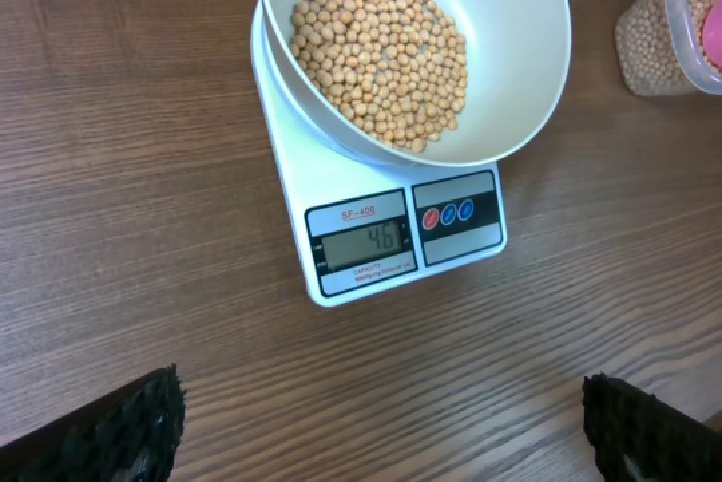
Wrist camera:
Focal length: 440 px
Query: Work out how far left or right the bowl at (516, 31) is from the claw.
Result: 7.4cm to the right
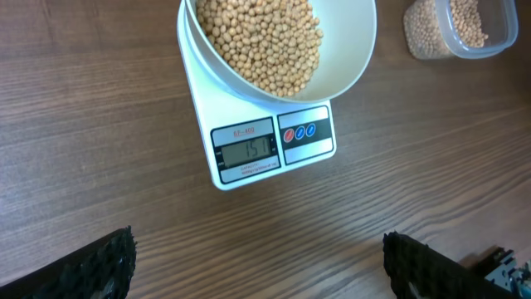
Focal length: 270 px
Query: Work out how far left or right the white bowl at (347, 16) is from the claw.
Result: 7.8cm to the right
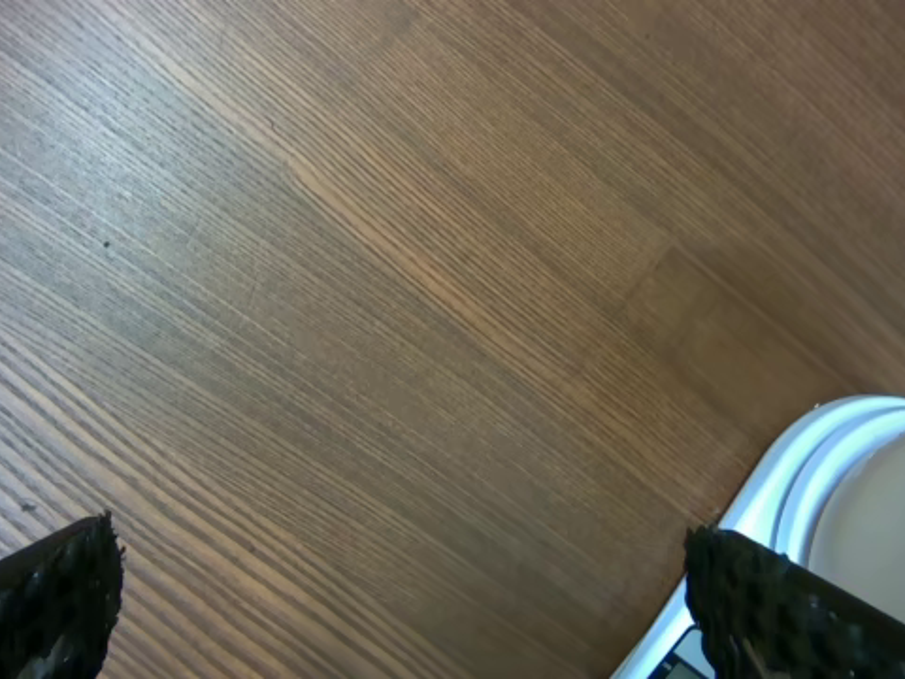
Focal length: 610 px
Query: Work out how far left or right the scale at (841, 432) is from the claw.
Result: 19.8cm to the right
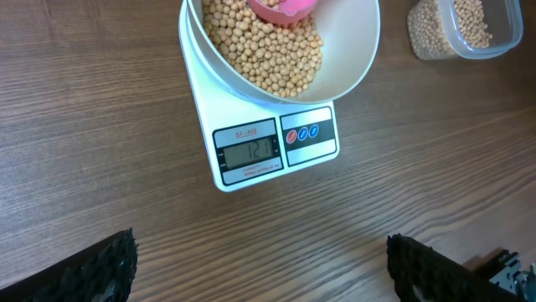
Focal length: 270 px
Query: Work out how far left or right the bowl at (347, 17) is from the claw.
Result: 7.5cm to the right
